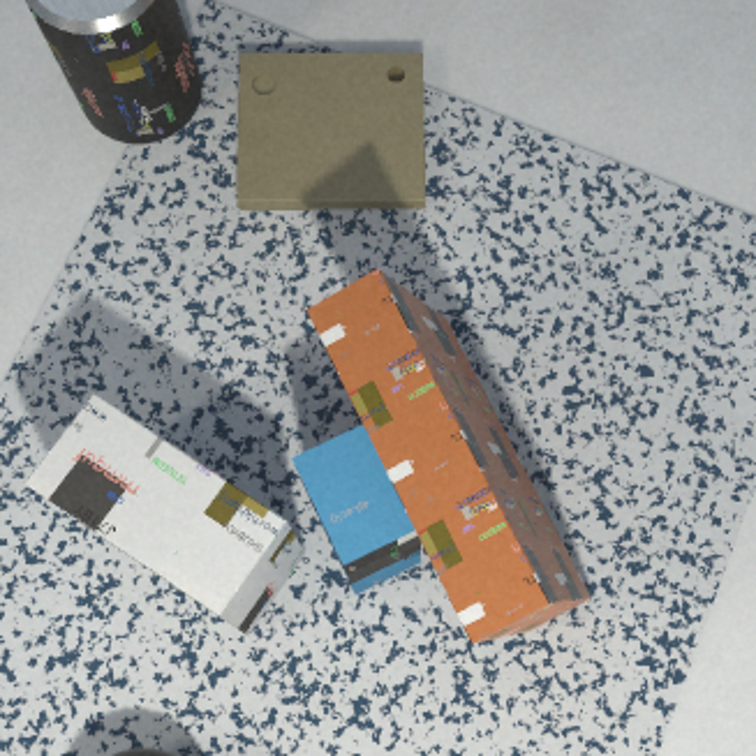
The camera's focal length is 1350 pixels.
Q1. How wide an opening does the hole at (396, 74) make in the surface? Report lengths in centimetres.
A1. about 1.0 cm

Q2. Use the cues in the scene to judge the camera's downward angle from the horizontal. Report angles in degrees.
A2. about 74°

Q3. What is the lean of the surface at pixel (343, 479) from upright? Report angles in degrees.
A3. about 90°

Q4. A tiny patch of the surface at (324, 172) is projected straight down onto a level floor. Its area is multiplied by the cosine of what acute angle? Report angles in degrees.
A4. about 0°

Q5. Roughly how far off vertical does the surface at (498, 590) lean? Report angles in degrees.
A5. about 73°

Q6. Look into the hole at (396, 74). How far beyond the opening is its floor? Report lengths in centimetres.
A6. about 0.9 cm

